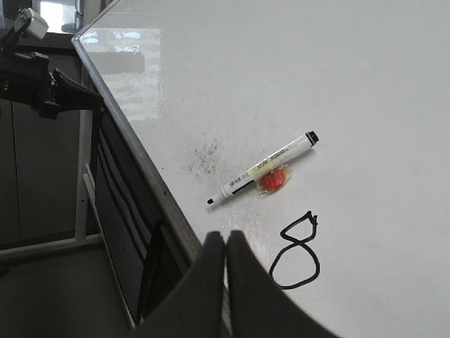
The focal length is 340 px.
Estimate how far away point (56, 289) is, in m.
1.183
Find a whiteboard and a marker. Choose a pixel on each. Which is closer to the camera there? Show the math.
Whiteboard: at (216, 82), depth ≈ 50.9 cm
Marker: at (299, 146), depth ≈ 37.4 cm
Depths: 37.4 < 50.9
Closer to the camera: marker
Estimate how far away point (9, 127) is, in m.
0.921
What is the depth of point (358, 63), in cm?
39.3
